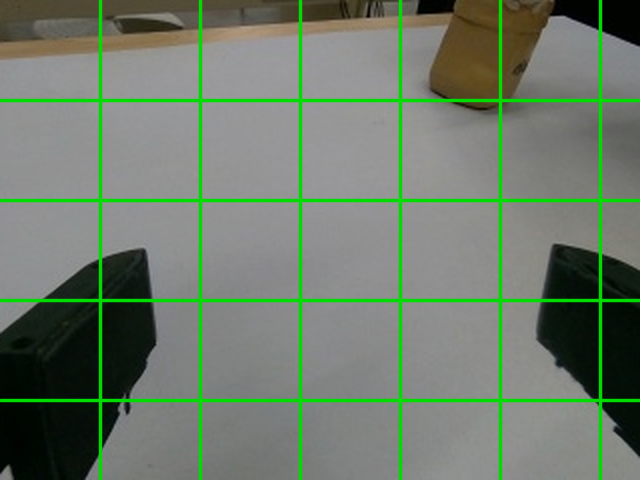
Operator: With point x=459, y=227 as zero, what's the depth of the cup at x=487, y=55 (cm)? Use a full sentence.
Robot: Compared with point x=459, y=227, the cup at x=487, y=55 is farther from the lens by 8.6 cm.
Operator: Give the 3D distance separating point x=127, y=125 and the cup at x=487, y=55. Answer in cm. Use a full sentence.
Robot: distance from point x=127, y=125 to the cup at x=487, y=55 is roughly 26.2 cm
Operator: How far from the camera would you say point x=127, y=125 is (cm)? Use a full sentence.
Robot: The estimated depth of point x=127, y=125 from the camera is 27.6 cm.
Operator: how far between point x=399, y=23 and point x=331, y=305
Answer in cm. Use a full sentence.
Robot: Point x=331, y=305 lies at a distance from point x=399, y=23 of about 49.0 cm.
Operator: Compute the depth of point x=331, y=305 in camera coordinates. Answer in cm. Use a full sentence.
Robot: Point x=331, y=305 sits 19.1 cm from the camera.
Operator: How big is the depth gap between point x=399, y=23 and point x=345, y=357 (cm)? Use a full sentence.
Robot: The difference in camera distance, point x=399, y=23 minus point x=345, y=357, is 38.7 cm.
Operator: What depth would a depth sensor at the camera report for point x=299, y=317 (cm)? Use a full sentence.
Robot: Point x=299, y=317 lies at roughly 18.4 cm from the camera.
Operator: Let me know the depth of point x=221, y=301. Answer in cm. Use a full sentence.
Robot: Measured from the camera, point x=221, y=301 is 18.5 cm away.
